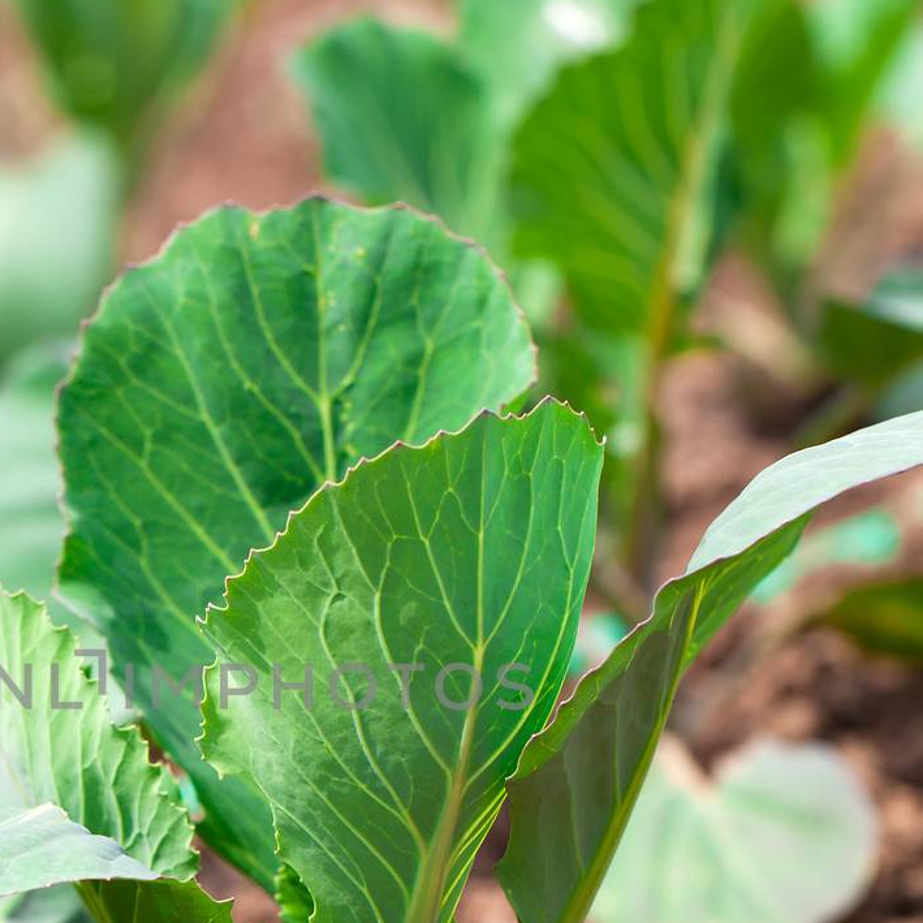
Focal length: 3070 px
how far away is the small green leaflet at pixel [253, 426] from the camera in this shot
Use centimeters.
=> Roughly 45.6 centimetres.
